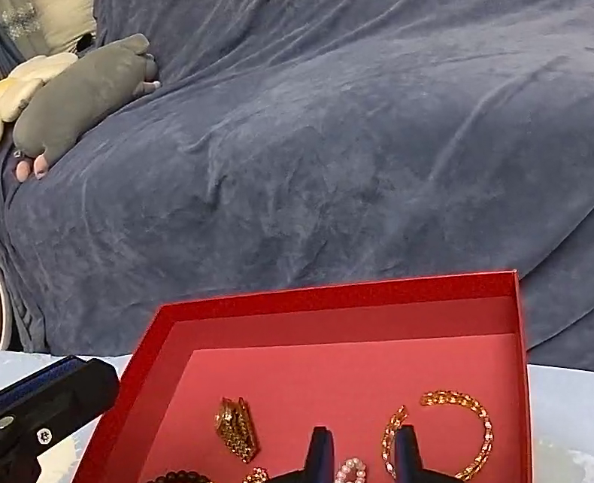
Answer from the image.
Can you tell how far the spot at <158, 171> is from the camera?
79.9 centimeters
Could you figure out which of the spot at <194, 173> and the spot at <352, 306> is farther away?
the spot at <194, 173>
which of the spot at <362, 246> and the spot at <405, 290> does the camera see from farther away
the spot at <362, 246>
